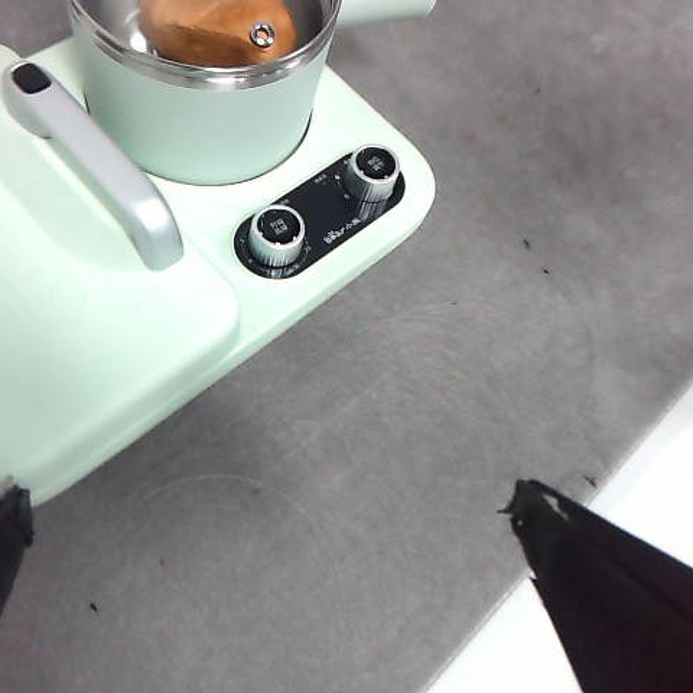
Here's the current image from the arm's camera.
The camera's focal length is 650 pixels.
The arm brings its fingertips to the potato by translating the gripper 3.5cm to the left, 11.0cm up and 30.6cm forward.
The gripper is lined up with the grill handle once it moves 9.1cm to the left and 4.0cm up.
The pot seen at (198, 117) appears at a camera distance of 36.9cm.
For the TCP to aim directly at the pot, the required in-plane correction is 4.3cm to the left and 6.3cm up.
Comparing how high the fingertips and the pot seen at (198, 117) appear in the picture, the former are lower.
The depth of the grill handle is 33.6cm.
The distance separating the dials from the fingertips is 28.8cm.
